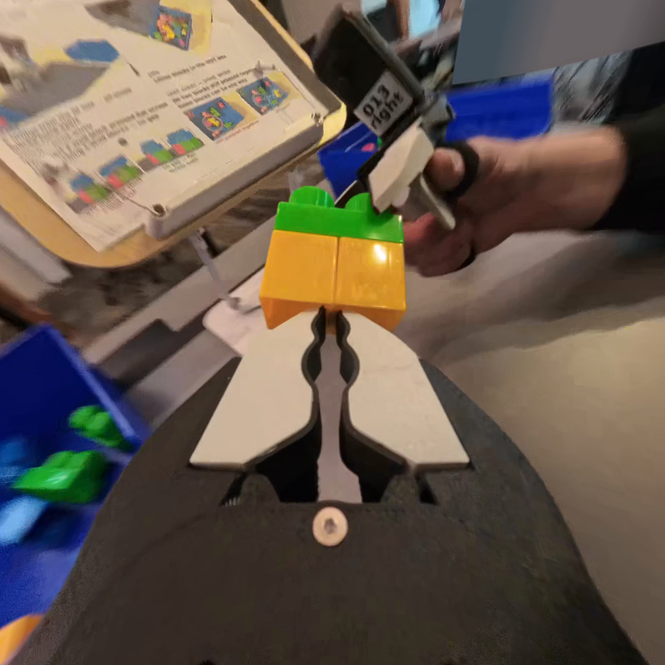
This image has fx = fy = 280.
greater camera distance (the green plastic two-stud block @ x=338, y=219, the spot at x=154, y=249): the spot at x=154, y=249
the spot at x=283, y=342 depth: 4.0 inches
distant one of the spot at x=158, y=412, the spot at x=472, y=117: the spot at x=472, y=117
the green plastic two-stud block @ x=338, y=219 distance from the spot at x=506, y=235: 7.5 inches
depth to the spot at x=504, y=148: 8.2 inches
